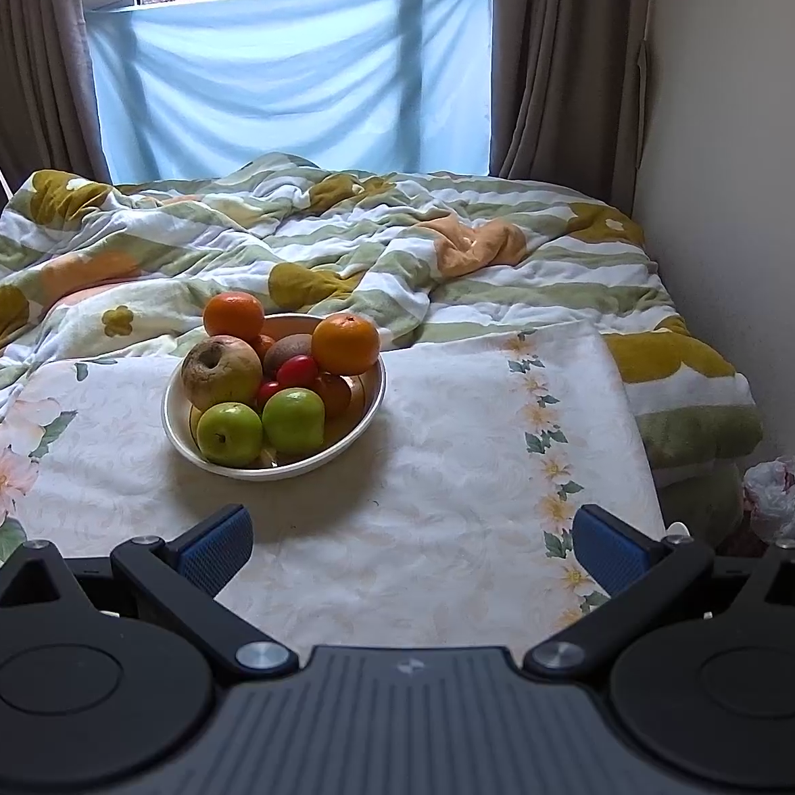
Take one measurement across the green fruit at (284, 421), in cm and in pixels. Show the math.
True size ≈ 4.8 cm
Edge pixels: (262, 421), (324, 421)
Apparent size = 324 - 262 = 62 px
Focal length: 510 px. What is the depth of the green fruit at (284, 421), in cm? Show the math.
Depth = focal length * true size / apparent size = 510 * 4.8 / 62 = 39.5 cm
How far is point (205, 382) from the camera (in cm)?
38.4
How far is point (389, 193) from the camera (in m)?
1.122
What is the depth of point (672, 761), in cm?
3.5
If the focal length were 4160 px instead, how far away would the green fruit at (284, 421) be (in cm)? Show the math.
Depth = focal length * true size / apparent size = 4160 * 4.8 / 62 = 322.1 cm
